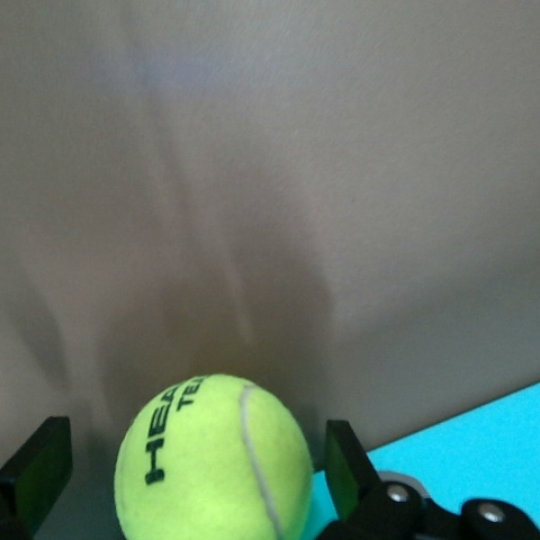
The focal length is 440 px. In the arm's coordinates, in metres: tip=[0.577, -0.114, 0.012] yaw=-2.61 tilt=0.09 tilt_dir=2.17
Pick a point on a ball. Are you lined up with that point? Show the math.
Ball: at (214, 458)
Going straight down, the gripper lands at: (202, 430)
Error right in the picture ≈ 0.005 m
Error up in the picture ≈ 0.014 m, ignoring height (the point only appears below the landing spot because of the viewpoint)
Picture right, in the arm's axes = (cos(yaw), sin(yaw)) = (cos(-2.61), sin(-2.61)) = (-0.862, -0.507)
Picture up, in the arm's axes = (-sin(yaw), cos(yaw)) = (0.507, -0.862)
Move = error right · picture right + error up · picture up = 0.005 · (-0.862, -0.507) + 0.014 · (0.507, -0.862) = (0.003, -0.015) m
Goal = tip + move = (0.577, -0.114) + (0.003, -0.015) = (0.580, -0.129) m
Distance to move = √(0.003² + (-0.015)²) = 0.015 m
Lined up (within 0.02 m)? 0.015 < 0.02, so yes
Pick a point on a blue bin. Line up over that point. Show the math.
Blue bin: at (498, 450)
Going straight down, the gripper lands at: (202, 430)
Error right in the picture ≈ 0.112 m
Error up in the picture ≈ -0.010 m
Picture right, in the arm's axes = (cos(yaw), sin(yaw)) = (cos(-2.61), sin(-2.61)) = (-0.862, -0.507)
Picture up, in the arm's axes = (-sin(yaw), cos(yaw)) = (0.507, -0.862)
Move = error right · picture right + error up · picture up = 0.112 · (-0.862, -0.507) + (-0.010) · (0.507, -0.862) = (-0.102, -0.048) m
Goal = tip + move = (0.577, -0.114) + (-0.102, -0.048) = (0.475, -0.162) m
Distance to move = √((-0.102)² + (-0.048)²) = 0.113 m
Lined up already (within 0.02 m)? 0.113 ≥ 0.02, so no
